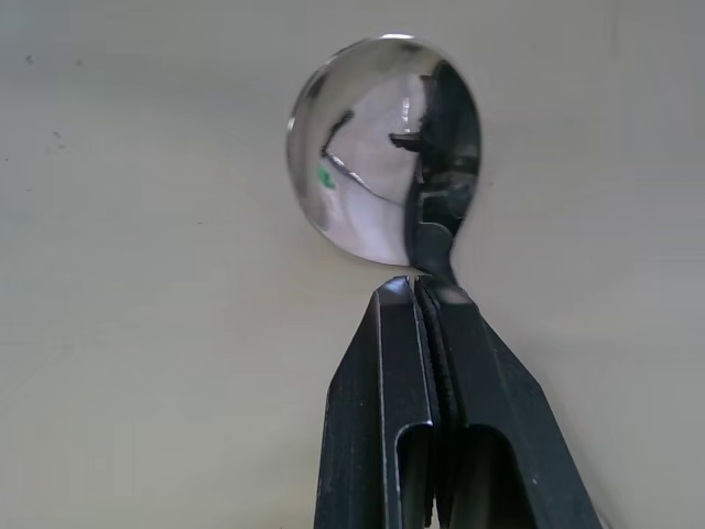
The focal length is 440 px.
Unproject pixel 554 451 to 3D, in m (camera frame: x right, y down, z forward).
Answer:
(0.027, 0.024, 0.056)

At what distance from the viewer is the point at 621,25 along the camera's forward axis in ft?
0.356

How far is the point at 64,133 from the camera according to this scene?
106 millimetres

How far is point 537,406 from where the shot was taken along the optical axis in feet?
0.198

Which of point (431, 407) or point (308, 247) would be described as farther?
point (308, 247)

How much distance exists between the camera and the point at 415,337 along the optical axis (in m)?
0.071

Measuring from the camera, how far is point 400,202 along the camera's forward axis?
0.338 feet

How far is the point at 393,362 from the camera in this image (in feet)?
0.218

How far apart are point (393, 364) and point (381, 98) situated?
0.193 feet

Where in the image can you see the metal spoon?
(381, 149)

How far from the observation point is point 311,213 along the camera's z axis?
0.326 feet

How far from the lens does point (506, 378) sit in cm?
6.3

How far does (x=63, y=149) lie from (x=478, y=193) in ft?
0.338

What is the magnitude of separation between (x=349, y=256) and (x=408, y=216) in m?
0.017

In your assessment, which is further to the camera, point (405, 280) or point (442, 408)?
point (405, 280)

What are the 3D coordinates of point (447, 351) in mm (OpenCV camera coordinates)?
(16, 13, 67)
